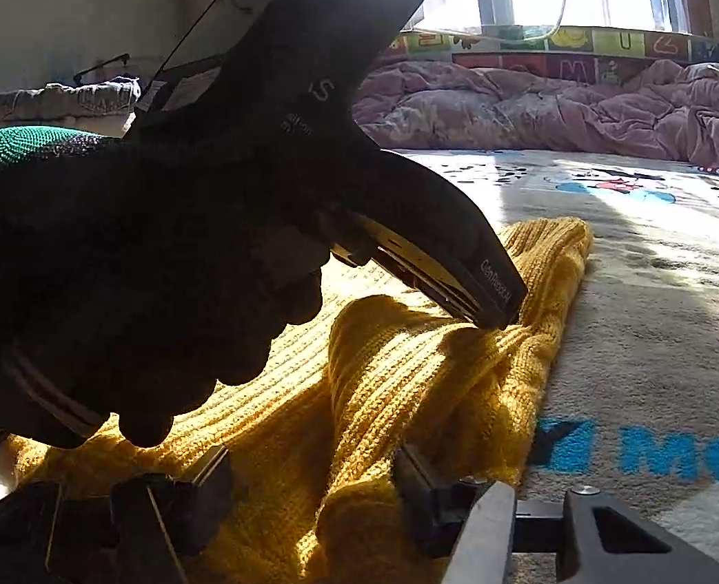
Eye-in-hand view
The camera sees point <598, 534> at a depth of 2.9 inches.
Between point <582, 63> and point <524, 428>, the one that lies farther from the camera is point <582, 63>.
In terms of distance to the camera, between point <336, 116> and point <686, 97> the larger belongs to point <686, 97>.
Looking through the camera, point <58, 157> is about 4.6 inches away.
